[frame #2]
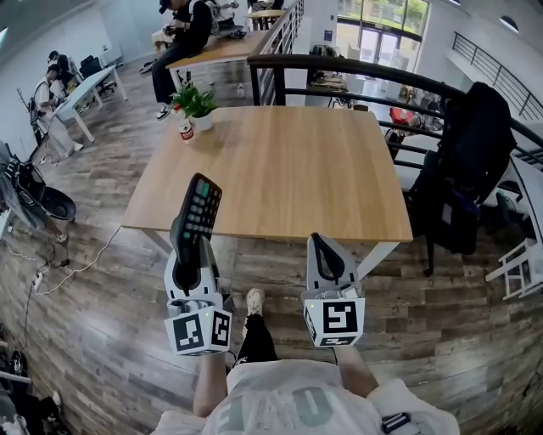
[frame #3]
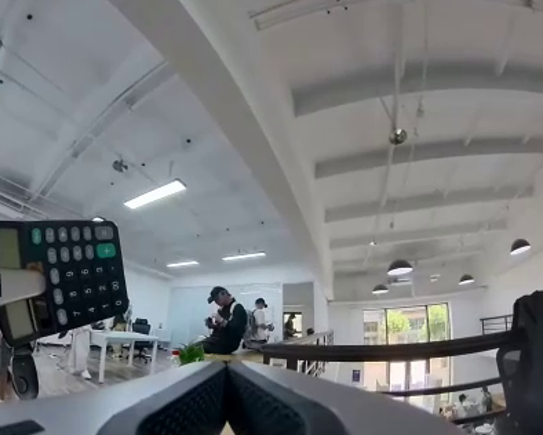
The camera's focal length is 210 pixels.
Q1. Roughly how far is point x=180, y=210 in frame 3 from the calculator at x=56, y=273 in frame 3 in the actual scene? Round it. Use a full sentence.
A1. The real-world distance between point x=180, y=210 in frame 3 and the calculator at x=56, y=273 in frame 3 is approximately 532 cm.

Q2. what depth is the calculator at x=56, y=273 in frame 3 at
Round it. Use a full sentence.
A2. From the lens, the calculator at x=56, y=273 in frame 3 is about 13 cm away.

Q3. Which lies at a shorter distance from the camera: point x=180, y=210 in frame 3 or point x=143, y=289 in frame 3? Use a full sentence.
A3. Between point x=143, y=289 in frame 3 and point x=180, y=210 in frame 3, the nearer to the camera turns out to be point x=180, y=210 in frame 3.

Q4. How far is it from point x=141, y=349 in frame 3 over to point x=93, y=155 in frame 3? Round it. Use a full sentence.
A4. Between point x=141, y=349 in frame 3 and point x=93, y=155 in frame 3, the distance is 483 cm.

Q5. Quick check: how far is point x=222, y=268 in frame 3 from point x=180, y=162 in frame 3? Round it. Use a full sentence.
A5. The straight-line distance between point x=222, y=268 in frame 3 and point x=180, y=162 in frame 3 is 438 cm.

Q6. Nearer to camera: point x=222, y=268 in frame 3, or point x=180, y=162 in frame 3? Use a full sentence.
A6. Checking point x=222, y=268 in frame 3 against point x=180, y=162 in frame 3, the one with less depth is point x=180, y=162 in frame 3.

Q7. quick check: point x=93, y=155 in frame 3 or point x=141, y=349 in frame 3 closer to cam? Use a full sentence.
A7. Between point x=93, y=155 in frame 3 and point x=141, y=349 in frame 3, the one closer to the camera is point x=93, y=155 in frame 3.

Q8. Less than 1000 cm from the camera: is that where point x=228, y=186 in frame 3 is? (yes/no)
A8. yes

